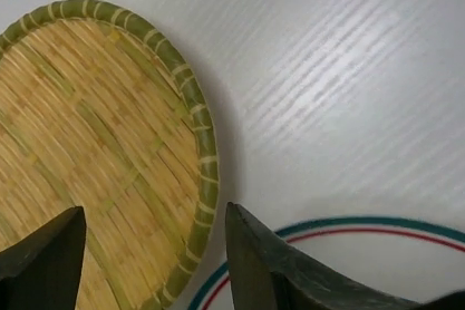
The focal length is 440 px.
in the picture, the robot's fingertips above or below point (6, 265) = above
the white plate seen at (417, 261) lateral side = right
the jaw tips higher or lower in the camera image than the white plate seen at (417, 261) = higher
